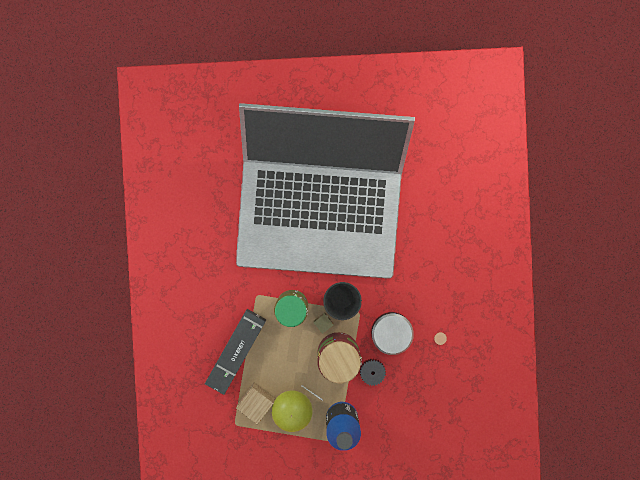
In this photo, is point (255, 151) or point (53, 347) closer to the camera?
point (255, 151)

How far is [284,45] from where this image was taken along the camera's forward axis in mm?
2466

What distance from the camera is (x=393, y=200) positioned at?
1790 mm

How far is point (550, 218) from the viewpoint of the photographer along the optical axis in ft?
8.15

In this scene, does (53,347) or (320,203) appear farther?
(53,347)

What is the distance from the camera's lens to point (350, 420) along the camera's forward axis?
5.511ft

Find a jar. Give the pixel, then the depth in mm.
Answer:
(291, 308), 1700 mm

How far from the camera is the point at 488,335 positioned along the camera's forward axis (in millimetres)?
1812

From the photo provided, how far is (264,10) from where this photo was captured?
96.94 inches

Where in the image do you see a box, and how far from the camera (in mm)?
(235, 351), 1776 mm

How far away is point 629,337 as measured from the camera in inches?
98.28

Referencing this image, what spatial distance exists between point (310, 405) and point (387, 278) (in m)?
0.30

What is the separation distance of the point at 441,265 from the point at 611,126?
95.7 centimetres

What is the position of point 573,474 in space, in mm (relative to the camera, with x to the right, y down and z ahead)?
(728, 673, 2510)

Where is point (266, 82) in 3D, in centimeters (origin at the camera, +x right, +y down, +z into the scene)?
(-11.0, -32.3, 179.3)

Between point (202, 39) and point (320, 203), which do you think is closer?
point (320, 203)

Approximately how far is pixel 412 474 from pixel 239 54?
1.27 metres

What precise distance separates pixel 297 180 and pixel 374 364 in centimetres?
40.8

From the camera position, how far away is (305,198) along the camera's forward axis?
1.79 m
